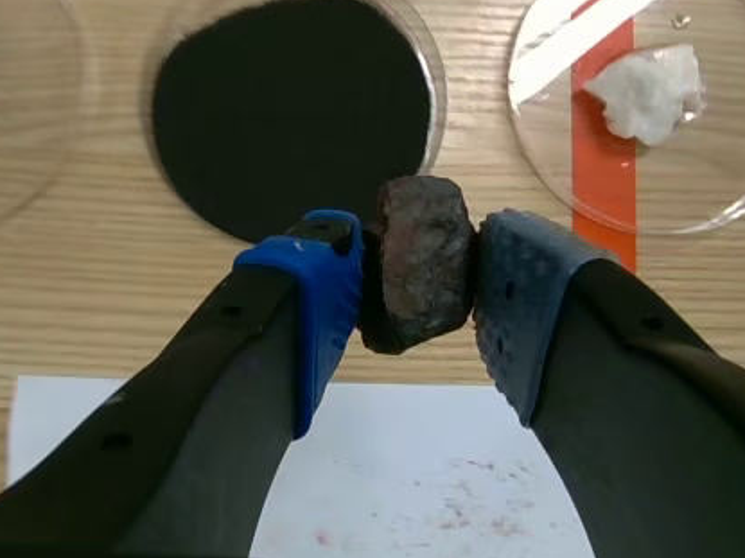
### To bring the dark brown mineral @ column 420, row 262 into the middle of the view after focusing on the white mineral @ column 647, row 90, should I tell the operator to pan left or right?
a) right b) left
b

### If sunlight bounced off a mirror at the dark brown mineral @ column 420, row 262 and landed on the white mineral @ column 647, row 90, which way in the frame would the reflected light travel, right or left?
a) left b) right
b

